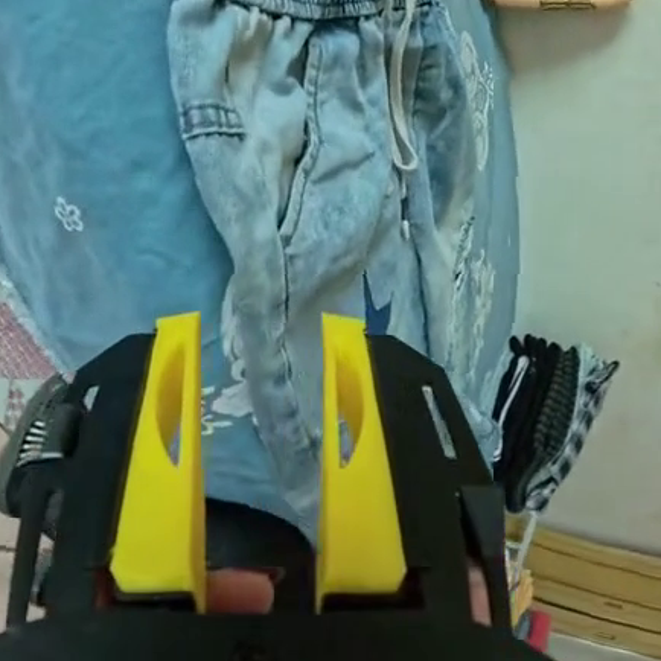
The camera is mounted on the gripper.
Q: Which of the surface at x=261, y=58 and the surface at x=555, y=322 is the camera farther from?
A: surface at x=555, y=322
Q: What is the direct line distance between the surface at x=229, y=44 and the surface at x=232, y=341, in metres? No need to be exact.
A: 0.19
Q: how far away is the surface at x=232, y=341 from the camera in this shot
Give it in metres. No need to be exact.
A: 0.29
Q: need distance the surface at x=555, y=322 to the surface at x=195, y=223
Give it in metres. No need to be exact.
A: 1.41
